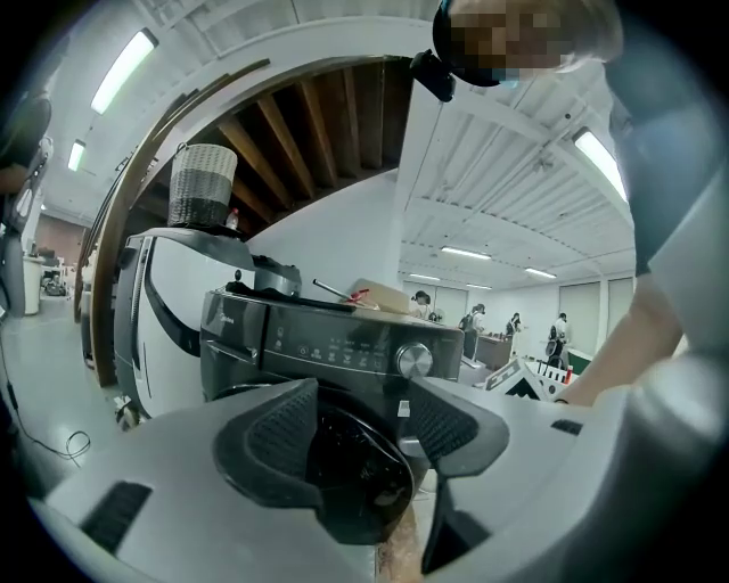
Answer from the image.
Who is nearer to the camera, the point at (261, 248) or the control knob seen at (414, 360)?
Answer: From the camera's viewpoint, the closer of the point at (261, 248) and the control knob seen at (414, 360) is the control knob seen at (414, 360).
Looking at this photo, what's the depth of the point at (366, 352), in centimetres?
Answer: The z-distance from the camera to the point at (366, 352) is 29 centimetres.
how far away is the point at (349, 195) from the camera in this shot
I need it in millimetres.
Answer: The point at (349, 195) appears at a camera distance of 1766 millimetres.
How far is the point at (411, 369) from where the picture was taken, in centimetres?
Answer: From where the picture was taken, the point at (411, 369) is about 28 centimetres away.
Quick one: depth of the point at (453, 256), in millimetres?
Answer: The distance between the lens and the point at (453, 256) is 4496 millimetres.
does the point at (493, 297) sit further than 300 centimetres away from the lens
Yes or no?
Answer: Yes.
